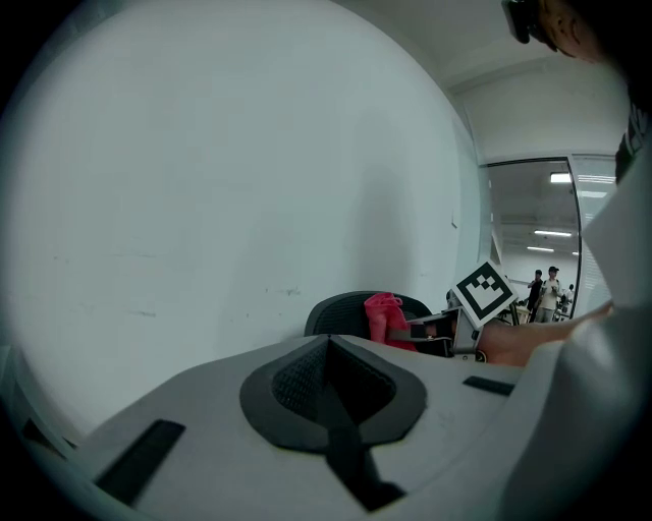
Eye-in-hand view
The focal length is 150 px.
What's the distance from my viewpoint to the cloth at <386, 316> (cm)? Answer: 22.5
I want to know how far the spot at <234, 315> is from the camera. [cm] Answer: 24.7
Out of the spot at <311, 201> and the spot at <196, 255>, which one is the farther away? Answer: spot at <311, 201>
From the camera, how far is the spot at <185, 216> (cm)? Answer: 19.6
